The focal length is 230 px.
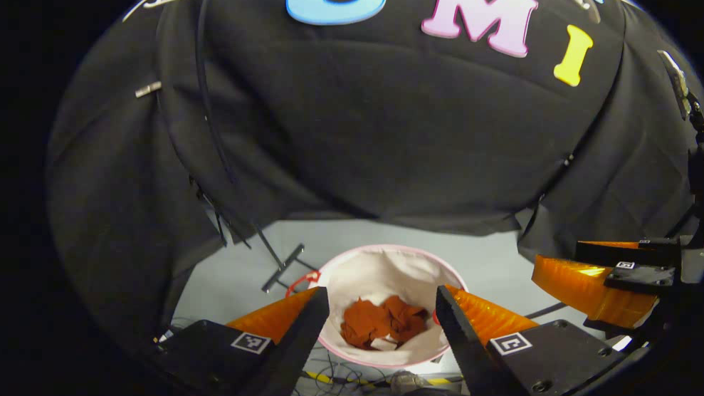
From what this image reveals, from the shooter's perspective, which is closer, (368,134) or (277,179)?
(368,134)

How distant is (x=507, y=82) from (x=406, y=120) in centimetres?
34.7

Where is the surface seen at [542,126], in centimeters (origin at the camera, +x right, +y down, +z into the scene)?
(65.2, -28.1, 54.5)

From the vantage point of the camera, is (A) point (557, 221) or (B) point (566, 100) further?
(A) point (557, 221)

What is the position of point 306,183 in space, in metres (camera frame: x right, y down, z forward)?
(-0.198, -0.070, 0.968)

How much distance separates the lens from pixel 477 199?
871 mm

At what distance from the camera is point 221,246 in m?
1.11

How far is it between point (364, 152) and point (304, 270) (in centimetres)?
66.9

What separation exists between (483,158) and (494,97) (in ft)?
0.87

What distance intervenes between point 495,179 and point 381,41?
2.324ft

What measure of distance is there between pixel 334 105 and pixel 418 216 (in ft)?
2.13

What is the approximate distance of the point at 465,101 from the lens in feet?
1.79

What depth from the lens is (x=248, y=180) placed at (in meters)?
0.93

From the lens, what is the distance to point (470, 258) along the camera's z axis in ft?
3.24

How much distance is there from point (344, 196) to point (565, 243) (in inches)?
42.27

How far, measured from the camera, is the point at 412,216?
3.275 feet

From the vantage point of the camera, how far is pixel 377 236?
1.14 meters

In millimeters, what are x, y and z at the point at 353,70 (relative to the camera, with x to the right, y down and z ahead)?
(-9, -415, 562)

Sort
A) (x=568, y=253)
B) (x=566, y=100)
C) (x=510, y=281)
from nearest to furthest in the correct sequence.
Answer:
(x=566, y=100)
(x=568, y=253)
(x=510, y=281)

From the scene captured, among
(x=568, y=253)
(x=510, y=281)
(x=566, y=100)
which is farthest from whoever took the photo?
(x=510, y=281)

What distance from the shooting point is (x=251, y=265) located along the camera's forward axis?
1.01 meters

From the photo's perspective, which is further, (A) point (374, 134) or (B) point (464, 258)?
(B) point (464, 258)

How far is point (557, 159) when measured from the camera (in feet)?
2.10
